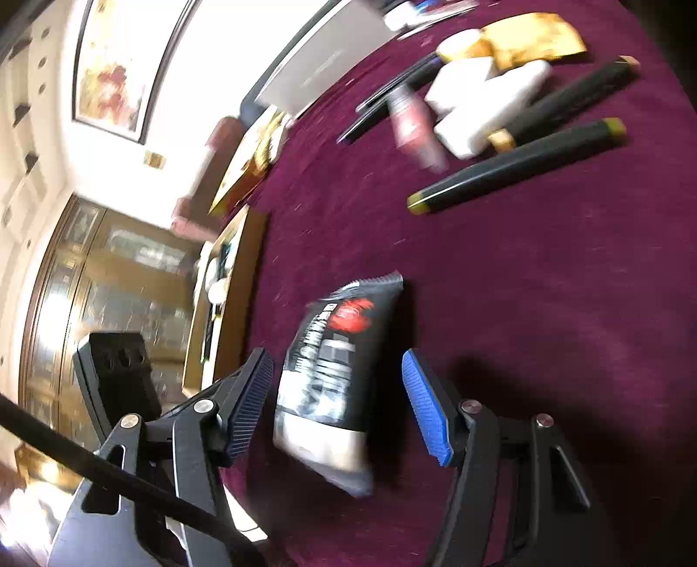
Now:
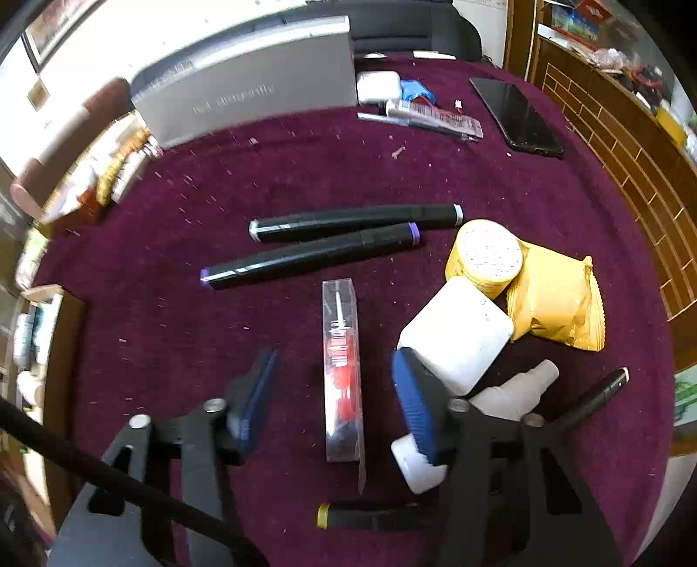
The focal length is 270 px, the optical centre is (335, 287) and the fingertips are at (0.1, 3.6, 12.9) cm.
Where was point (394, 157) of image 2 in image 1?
[427, 44]
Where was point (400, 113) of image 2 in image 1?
[421, 22]
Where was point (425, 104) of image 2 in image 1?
[435, 8]
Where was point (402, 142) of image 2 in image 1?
[429, 35]
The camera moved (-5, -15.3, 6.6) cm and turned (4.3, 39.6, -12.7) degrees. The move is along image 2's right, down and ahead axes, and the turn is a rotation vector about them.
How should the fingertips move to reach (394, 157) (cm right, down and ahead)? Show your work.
In image 1: (427, 44)
Lens distortion: too large to triangulate
Depth by eye ≈ 20.8 cm
Right of the camera ≈ 5.0 cm
Down from the camera ≈ -11.1 cm
Offset = (right, down, depth) - fingertips = (5.0, -11.1, 20.8) - (0.1, 3.6, 12.9) = (4.9, -14.7, 7.9) cm
Between the fingers? no
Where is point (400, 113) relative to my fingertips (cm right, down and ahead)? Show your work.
In image 1: (421, 22)
Lens distortion: too large to triangulate
Depth by eye ≈ 22.2 cm
Right of the camera ≈ 6.6 cm
Down from the camera ≈ -17.3 cm
Offset = (right, down, depth) - fingertips = (6.6, -17.3, 22.2) - (0.1, 3.6, 12.9) = (6.5, -20.9, 9.3) cm
Between the fingers? no
